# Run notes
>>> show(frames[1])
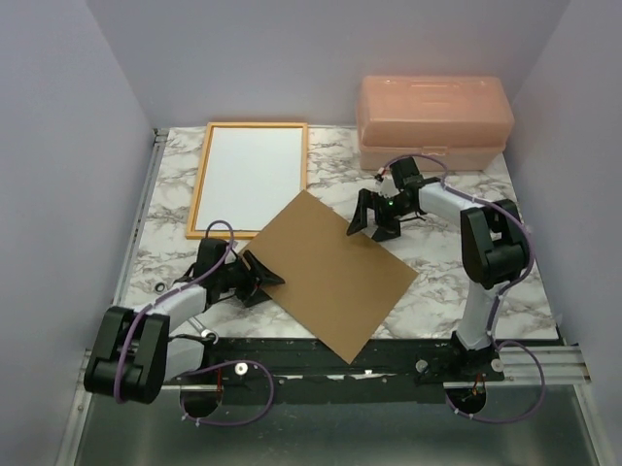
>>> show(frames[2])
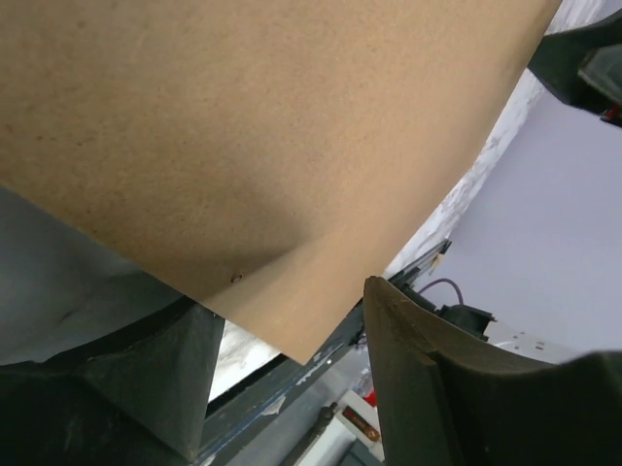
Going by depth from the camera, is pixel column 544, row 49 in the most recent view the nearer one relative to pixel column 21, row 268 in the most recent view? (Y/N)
N.

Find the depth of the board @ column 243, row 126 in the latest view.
It's roughly 98 millimetres from the lens.

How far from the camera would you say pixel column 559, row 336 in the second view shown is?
About 758 millimetres from the camera.

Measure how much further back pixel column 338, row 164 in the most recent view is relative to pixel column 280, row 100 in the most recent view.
It's 53 millimetres deeper.

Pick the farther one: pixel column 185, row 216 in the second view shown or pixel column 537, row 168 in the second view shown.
I'd go with pixel column 537, row 168 in the second view shown.

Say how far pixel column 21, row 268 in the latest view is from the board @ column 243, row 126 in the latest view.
Roughly 60 millimetres in a straight line.

